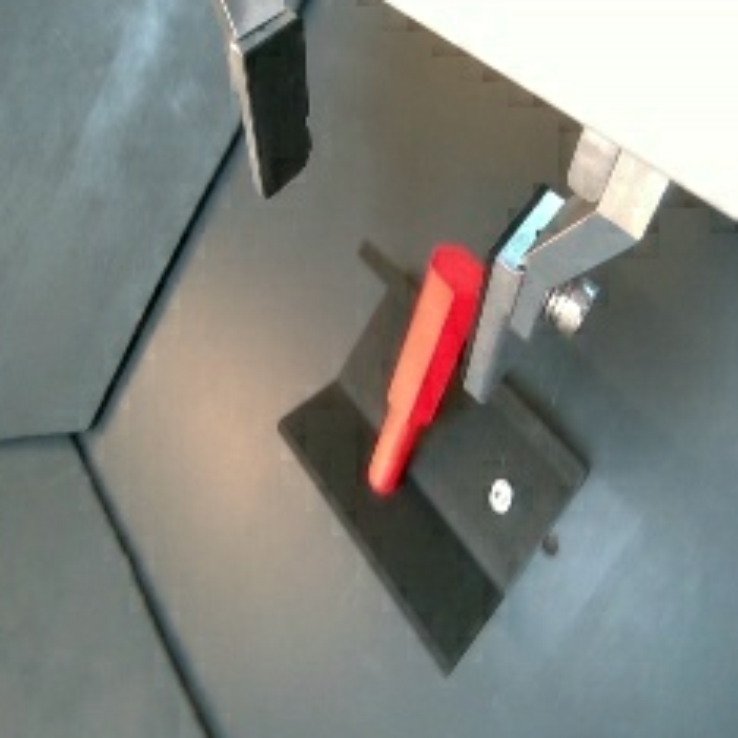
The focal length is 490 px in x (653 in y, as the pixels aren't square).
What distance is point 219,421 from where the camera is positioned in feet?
1.041

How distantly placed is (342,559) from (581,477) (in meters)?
0.138

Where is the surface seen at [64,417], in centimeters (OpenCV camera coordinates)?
(-22.8, 2.8, 35.7)

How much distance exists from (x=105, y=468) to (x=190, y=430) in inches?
3.46

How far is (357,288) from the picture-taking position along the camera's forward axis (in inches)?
11.15

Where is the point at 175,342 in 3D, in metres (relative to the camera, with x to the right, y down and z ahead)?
(-0.137, -0.014, 0.341)

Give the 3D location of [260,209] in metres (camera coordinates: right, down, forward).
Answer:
(-0.071, -0.079, 0.319)

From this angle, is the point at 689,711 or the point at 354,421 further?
the point at 354,421

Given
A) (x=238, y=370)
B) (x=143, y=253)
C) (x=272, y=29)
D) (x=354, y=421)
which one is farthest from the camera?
(x=143, y=253)

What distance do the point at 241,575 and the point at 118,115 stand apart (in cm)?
23.6

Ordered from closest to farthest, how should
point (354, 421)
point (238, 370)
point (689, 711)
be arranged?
point (689, 711), point (354, 421), point (238, 370)

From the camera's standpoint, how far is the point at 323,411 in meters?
0.261

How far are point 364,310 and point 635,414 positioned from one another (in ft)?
0.458

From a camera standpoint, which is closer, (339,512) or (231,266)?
(339,512)

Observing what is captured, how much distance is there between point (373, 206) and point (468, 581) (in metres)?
0.160

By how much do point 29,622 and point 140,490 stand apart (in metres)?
0.087

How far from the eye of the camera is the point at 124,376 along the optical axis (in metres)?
0.359

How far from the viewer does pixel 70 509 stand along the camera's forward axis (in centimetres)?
34.4

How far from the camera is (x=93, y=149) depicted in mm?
314

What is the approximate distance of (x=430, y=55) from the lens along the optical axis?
0.277m

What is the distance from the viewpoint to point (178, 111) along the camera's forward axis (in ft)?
1.039

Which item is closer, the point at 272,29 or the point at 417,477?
the point at 272,29

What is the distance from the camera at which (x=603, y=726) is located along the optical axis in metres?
0.213
